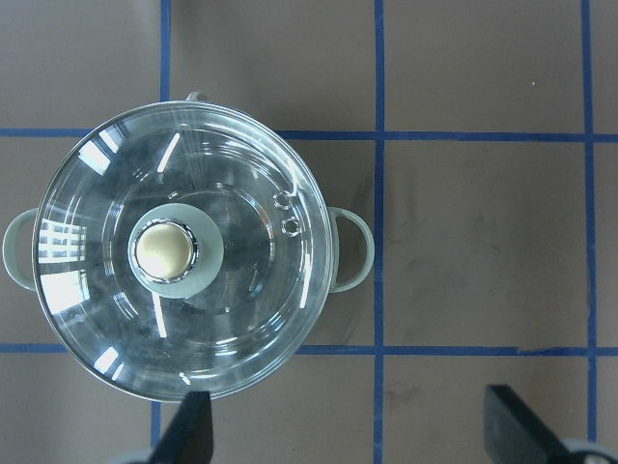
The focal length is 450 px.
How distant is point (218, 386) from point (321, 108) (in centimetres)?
31.0

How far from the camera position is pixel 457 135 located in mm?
504

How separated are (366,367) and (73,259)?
314 mm

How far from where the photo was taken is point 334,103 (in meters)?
0.503

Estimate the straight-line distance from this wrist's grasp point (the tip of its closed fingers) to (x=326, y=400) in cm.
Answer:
35.8

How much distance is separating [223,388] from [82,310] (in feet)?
0.450

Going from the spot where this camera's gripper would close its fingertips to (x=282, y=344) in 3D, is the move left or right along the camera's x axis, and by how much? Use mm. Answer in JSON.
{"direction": "left", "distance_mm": 38}

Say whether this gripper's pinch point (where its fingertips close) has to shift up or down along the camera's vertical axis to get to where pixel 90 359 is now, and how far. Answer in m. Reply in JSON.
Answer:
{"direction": "down", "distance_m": 0.045}

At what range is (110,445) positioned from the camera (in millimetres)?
490

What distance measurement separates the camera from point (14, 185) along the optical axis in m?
0.497

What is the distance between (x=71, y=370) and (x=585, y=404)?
57.3 centimetres

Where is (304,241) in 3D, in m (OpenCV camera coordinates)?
(-0.009, 0.011, 0.392)

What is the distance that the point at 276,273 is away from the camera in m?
0.408

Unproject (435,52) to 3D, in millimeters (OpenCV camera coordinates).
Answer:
(136, -200, 505)

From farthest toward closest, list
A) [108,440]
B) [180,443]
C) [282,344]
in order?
[108,440], [282,344], [180,443]

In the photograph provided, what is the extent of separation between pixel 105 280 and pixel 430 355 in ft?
1.125

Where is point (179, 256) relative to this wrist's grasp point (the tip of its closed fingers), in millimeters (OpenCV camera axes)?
(-103, -41, 145)

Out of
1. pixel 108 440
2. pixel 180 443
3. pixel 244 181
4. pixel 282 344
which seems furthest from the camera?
pixel 108 440

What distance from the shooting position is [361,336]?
0.496 metres

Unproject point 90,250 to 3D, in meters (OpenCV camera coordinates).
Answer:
(-0.198, 0.019, 0.393)

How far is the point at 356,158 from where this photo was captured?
501 millimetres

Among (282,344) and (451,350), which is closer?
(282,344)

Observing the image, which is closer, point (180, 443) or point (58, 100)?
point (180, 443)

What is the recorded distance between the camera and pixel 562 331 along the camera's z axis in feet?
1.635

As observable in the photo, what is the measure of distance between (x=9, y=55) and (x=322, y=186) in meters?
0.383

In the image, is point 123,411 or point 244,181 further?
point 123,411

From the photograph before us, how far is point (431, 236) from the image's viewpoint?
50.0 cm
